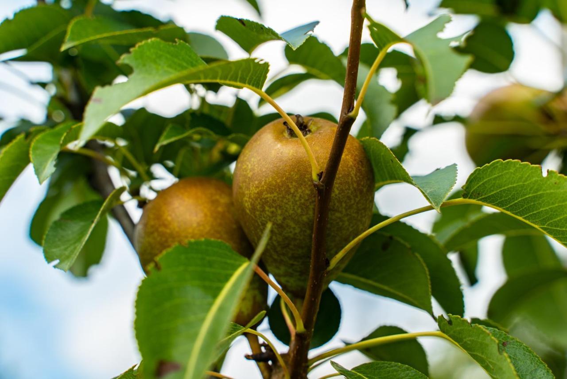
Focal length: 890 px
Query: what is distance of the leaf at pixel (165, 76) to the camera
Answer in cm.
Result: About 34.5 centimeters from the camera.
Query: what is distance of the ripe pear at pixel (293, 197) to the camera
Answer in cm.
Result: About 39.7 centimeters from the camera.
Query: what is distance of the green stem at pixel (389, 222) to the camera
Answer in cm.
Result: About 40.4 centimeters from the camera.
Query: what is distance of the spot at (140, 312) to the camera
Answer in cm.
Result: About 32.7 centimeters from the camera.
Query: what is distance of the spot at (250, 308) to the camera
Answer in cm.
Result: About 45.3 centimeters from the camera.
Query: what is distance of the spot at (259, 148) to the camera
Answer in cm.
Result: About 41.3 centimeters from the camera.
